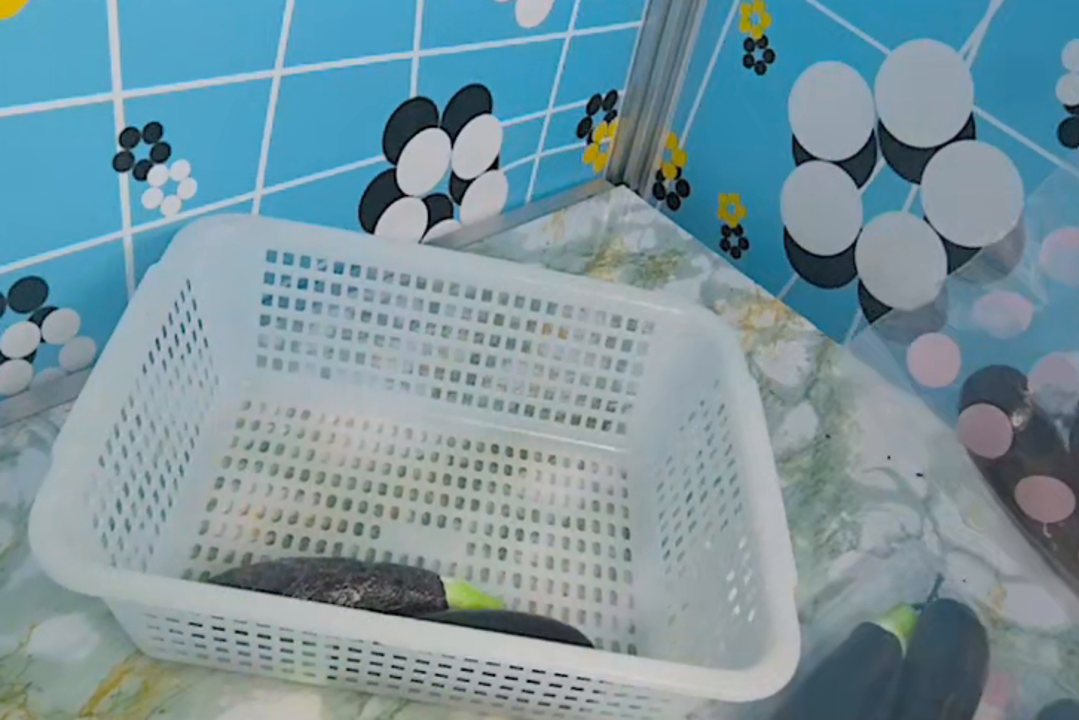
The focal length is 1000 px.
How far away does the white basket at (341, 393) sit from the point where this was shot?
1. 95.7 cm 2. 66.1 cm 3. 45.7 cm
2
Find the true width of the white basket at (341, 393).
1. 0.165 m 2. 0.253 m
2
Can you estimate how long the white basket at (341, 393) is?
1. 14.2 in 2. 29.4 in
1
